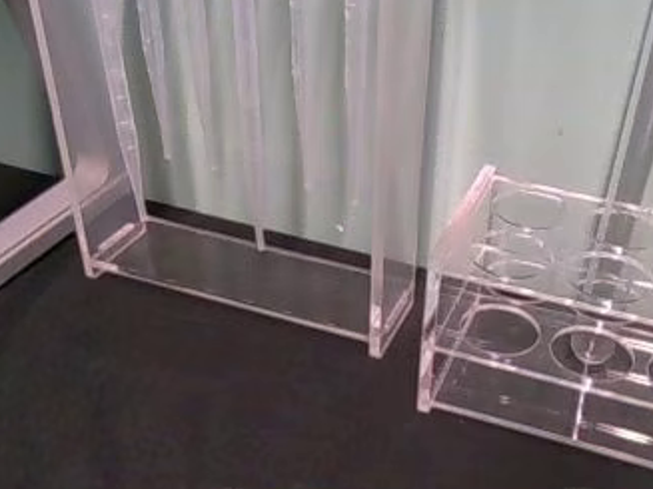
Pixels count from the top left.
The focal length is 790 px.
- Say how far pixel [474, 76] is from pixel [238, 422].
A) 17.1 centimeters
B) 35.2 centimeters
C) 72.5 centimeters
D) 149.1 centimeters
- A)
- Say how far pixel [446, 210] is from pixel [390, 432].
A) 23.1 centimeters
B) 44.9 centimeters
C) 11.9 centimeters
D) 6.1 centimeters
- C)
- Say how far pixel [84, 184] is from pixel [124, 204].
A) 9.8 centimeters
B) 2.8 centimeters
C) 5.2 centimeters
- B)
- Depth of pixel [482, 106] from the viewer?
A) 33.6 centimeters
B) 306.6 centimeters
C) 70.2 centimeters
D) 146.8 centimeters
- A)
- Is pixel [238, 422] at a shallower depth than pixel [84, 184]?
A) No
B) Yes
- B)
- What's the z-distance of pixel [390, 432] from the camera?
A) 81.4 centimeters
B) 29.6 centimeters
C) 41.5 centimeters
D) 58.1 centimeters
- B)
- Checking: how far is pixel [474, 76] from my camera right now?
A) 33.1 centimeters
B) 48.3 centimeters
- A)
